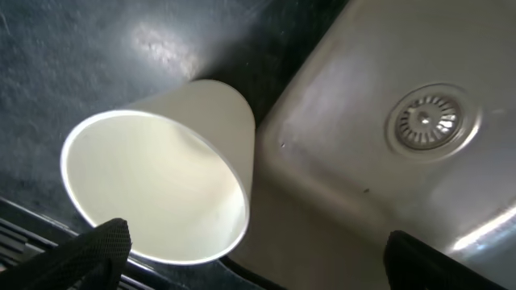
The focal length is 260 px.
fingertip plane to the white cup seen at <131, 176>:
1.5in
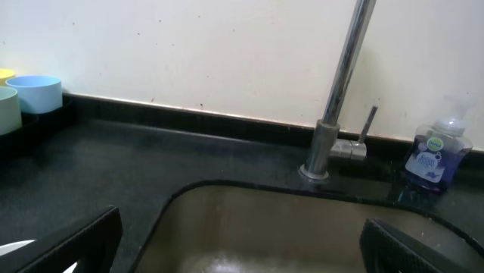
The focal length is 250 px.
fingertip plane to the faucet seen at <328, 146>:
8.4in
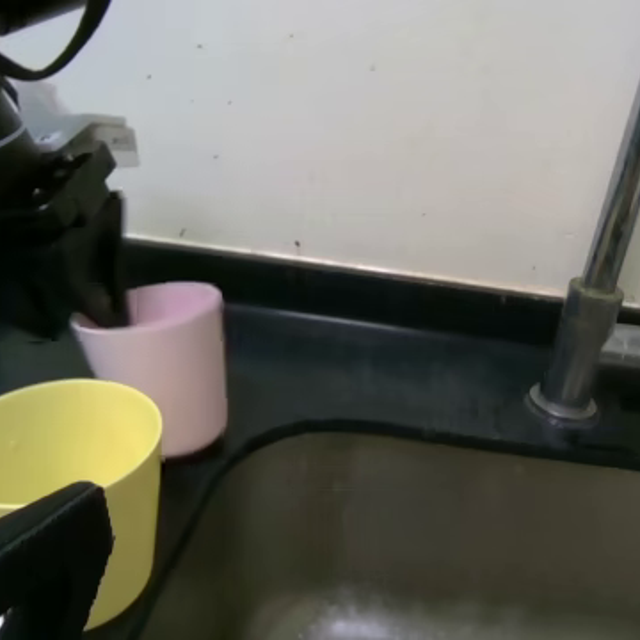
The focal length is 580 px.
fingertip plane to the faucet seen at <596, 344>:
8.4in
